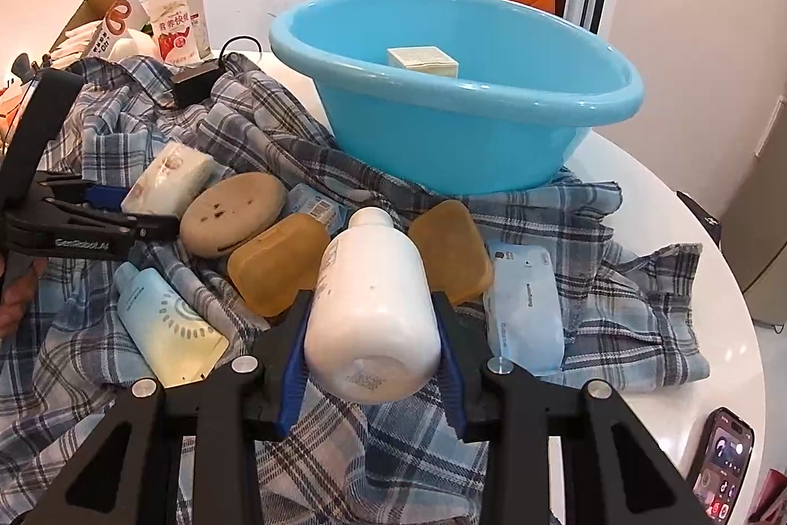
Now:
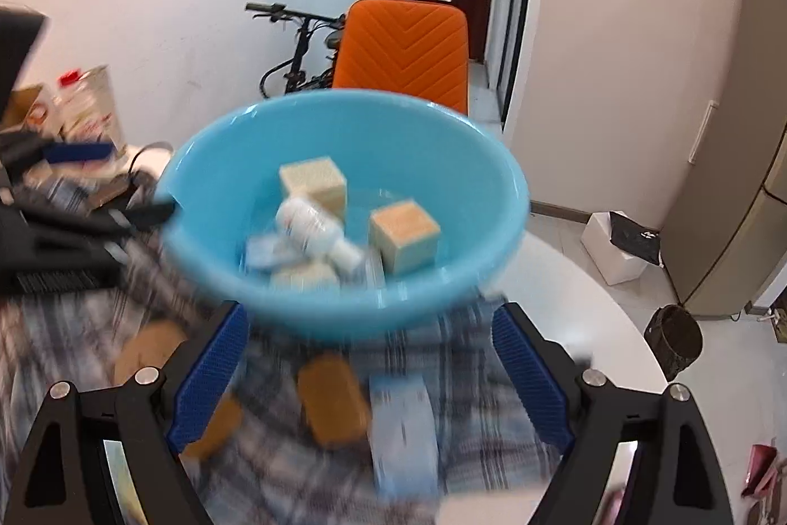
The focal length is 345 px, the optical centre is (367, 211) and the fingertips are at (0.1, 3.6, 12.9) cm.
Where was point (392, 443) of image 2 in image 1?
[516, 302]
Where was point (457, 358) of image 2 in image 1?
[576, 232]
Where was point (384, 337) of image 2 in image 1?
[505, 195]
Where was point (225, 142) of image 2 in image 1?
[331, 13]
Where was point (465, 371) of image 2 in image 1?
[585, 243]
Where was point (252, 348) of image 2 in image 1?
[358, 195]
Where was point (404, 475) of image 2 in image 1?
[529, 342]
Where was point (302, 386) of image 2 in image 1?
[415, 234]
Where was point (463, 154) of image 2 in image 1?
[573, 52]
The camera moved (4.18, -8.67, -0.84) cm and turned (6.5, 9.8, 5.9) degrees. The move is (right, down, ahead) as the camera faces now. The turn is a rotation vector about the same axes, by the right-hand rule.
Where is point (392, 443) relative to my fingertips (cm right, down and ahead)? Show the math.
Same point in image 1: (516, 302)
Lens distortion: too large to triangulate
Estimated depth: about 18.6 cm
Right of the camera: about 1.6 cm
Down from the camera: about 15.0 cm
Offset = (right, down, depth) - fingertips = (1.6, 15.0, 18.6) - (0.1, 3.6, 12.9) = (1.5, 11.4, 5.7) cm
Between the fingers? no
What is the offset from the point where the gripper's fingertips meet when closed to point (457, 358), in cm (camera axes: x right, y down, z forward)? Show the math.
Same point in image 1: (576, 232)
Lens distortion: too large to triangulate
Estimated depth: about 23.8 cm
Right of the camera: about 6.8 cm
Down from the camera: about 11.2 cm
Offset = (right, down, depth) - fingertips = (6.8, 11.2, 23.8) - (0.1, 3.6, 12.9) = (6.7, 7.6, 10.9) cm
Between the fingers? no
